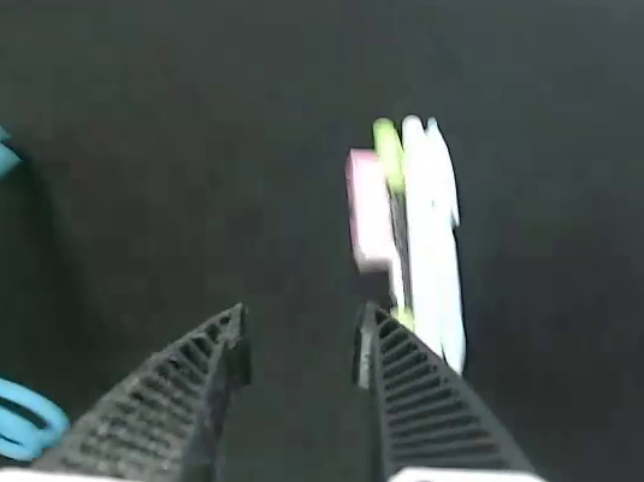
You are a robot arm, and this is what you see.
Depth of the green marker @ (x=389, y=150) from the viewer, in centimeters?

around 30.3 centimeters

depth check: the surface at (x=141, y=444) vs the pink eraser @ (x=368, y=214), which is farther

the pink eraser @ (x=368, y=214)

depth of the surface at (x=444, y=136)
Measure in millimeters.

around 310 millimeters

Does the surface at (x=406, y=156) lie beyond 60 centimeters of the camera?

no

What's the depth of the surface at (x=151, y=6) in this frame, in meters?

around 0.347 meters

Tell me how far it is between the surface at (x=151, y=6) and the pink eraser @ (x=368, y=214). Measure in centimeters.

around 20.2 centimeters

